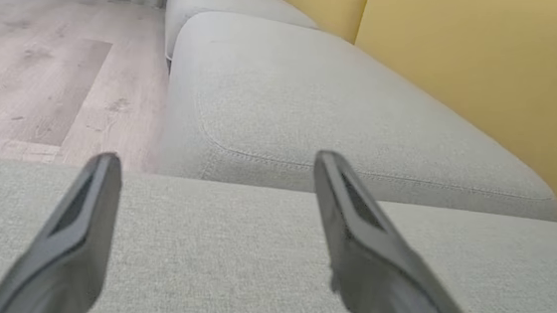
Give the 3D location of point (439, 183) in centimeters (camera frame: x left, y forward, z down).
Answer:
(-21.0, 68.0, 3.4)

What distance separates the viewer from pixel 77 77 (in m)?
1.698

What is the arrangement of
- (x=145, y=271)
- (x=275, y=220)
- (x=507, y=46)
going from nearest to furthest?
(x=145, y=271)
(x=275, y=220)
(x=507, y=46)

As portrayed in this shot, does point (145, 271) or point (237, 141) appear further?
point (237, 141)

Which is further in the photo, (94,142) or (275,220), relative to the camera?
(94,142)

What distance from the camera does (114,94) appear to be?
1.621 meters

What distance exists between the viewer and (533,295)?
37.2 cm

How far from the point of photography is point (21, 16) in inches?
91.03

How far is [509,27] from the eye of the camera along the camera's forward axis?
100.7cm

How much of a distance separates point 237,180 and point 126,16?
2.628 m

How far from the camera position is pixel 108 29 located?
249.5cm

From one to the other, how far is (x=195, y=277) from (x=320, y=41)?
1.161 metres

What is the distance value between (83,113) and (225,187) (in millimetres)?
1125

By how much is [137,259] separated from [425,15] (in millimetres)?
1196

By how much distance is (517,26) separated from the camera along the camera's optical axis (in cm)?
98.7

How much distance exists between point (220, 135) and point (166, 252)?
13.50 inches

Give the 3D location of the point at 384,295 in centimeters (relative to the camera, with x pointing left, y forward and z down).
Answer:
(-1.6, 7.8, 2.1)

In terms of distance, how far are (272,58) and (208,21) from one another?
16.98 inches

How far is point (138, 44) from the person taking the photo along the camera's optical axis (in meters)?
2.323

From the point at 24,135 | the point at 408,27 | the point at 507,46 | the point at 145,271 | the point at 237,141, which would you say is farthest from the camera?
the point at 408,27

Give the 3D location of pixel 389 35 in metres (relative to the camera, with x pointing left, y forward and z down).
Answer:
(-0.325, 1.480, -0.363)

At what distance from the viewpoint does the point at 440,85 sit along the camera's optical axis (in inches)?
46.77

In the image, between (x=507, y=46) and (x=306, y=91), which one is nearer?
(x=306, y=91)
